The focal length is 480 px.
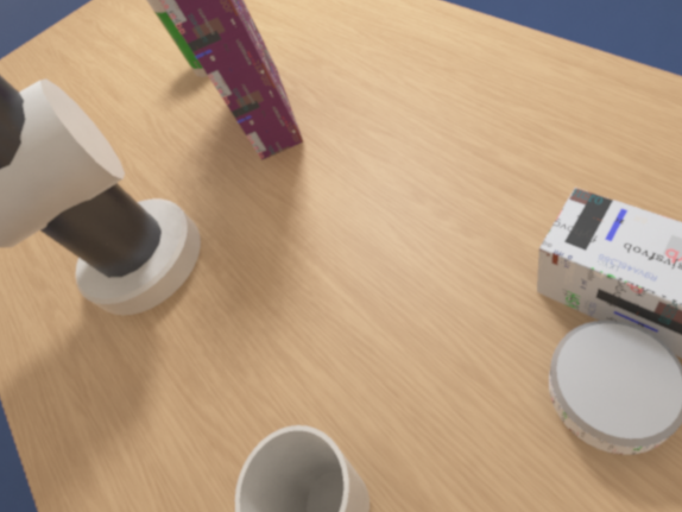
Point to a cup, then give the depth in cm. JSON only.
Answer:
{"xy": [298, 497], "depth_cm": 36.7}

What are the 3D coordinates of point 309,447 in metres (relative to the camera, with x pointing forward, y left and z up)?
(0.341, 0.020, -0.129)

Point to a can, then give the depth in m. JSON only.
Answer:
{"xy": [618, 387], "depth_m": 0.321}

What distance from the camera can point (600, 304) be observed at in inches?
14.09

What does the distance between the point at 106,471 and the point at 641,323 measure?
452 millimetres

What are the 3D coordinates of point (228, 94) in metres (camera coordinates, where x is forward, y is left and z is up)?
(0.510, 0.118, 0.172)

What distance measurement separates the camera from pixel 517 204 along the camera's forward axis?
45.4 cm

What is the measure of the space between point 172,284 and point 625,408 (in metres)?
0.417

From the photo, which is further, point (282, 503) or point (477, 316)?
point (477, 316)

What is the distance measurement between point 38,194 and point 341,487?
326 mm

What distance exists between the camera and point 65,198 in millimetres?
411

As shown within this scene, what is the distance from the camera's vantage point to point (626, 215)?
339 mm

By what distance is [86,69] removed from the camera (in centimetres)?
85.0

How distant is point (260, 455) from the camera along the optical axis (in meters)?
0.322

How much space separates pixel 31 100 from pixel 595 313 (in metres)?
0.468

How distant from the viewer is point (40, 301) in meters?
0.580

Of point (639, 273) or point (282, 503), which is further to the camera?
point (282, 503)

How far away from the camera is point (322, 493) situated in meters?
0.377
